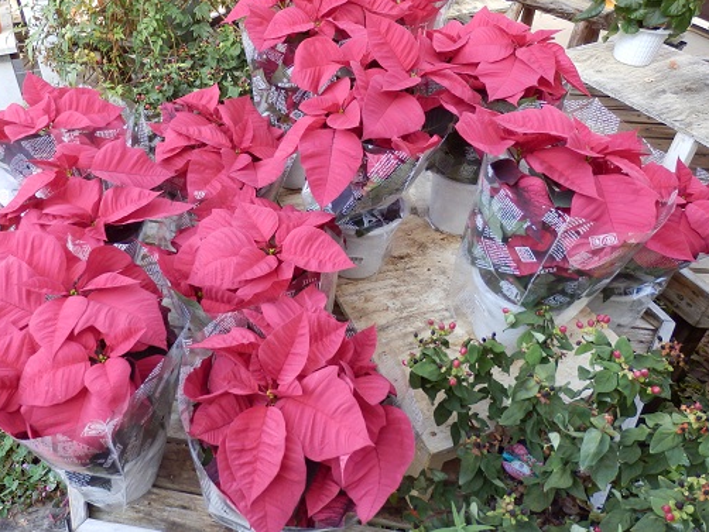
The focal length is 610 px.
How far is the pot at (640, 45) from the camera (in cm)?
185.0
